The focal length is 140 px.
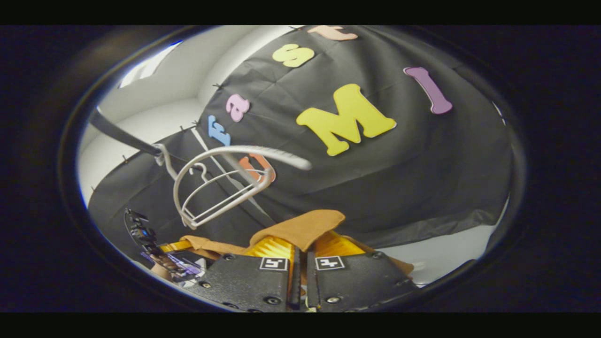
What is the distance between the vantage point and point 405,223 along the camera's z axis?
0.738m

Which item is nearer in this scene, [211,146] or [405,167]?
[405,167]

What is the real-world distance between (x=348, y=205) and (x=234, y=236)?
103.6cm

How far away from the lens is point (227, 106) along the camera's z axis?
715mm

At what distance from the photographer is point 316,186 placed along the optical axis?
875 mm

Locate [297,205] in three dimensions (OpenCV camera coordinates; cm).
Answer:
(-2.6, 21.9, 106.6)

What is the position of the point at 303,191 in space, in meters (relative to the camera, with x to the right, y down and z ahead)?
(0.018, 0.083, 0.948)

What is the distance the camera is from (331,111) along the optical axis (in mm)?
548

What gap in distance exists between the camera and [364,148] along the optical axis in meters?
0.601

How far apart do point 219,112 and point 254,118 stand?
1.144ft

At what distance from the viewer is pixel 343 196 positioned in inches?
33.06

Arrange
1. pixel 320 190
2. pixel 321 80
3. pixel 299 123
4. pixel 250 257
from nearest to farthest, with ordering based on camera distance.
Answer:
1. pixel 250 257
2. pixel 321 80
3. pixel 299 123
4. pixel 320 190

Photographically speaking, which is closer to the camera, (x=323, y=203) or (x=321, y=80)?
(x=321, y=80)

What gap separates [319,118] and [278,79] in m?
0.330

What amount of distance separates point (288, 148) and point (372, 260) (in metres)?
0.774

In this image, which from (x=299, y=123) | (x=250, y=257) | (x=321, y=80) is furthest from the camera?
(x=299, y=123)

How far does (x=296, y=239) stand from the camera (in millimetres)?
105

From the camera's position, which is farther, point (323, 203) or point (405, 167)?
point (323, 203)

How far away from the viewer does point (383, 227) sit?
859 millimetres

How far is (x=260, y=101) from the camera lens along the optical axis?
647 mm

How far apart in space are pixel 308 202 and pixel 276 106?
2.419 feet

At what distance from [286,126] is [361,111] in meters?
0.396

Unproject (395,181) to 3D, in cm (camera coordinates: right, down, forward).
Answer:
(49.5, 0.9, 62.2)
